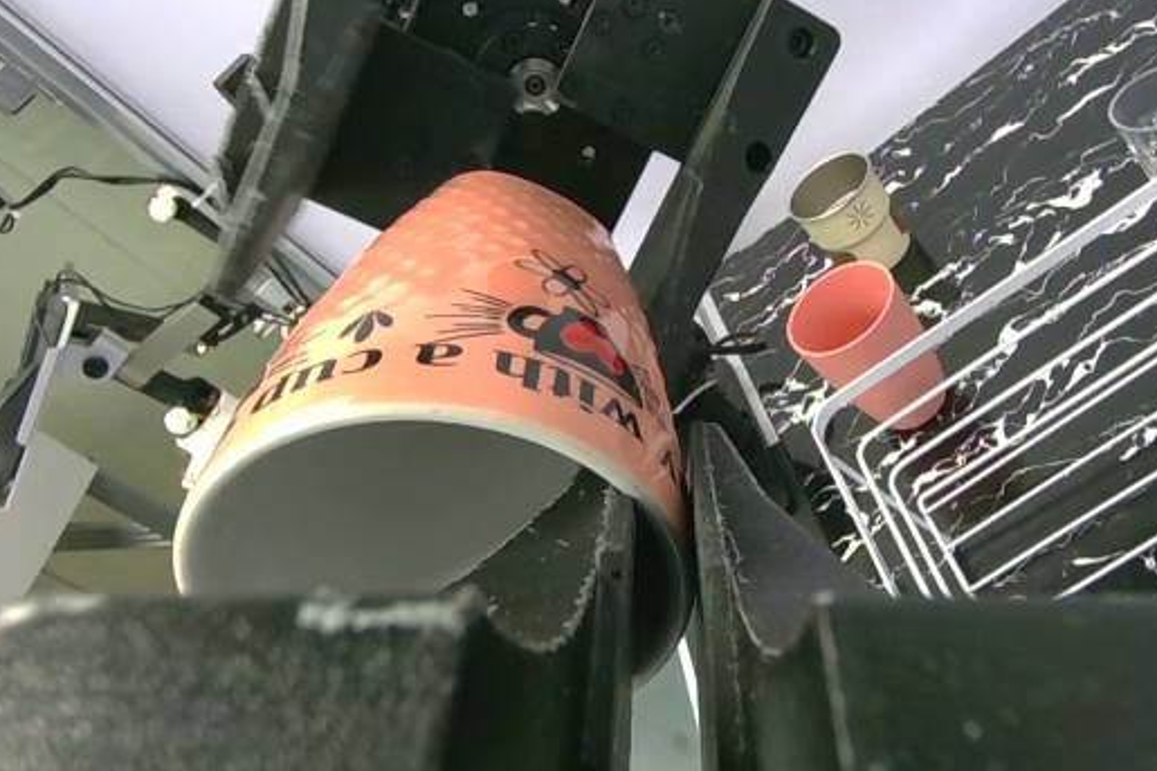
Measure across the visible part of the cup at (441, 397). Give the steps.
Actual span ≈ 5.6 cm
Edge pixels: (265, 370), (675, 435)
Span in pixels = √((675 − 265)² + (435 − 370)²) = 415 px
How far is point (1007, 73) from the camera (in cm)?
81.3
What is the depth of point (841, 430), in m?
0.652
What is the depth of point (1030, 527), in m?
0.506
